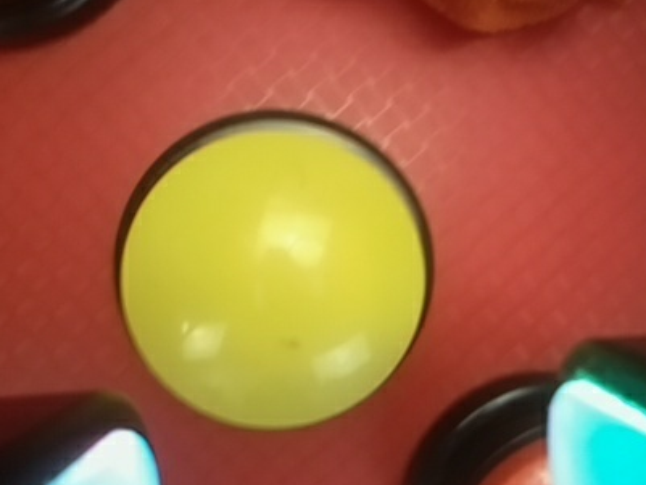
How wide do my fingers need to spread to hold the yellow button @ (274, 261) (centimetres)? 7.3
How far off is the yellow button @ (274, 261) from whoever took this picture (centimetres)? 12.0
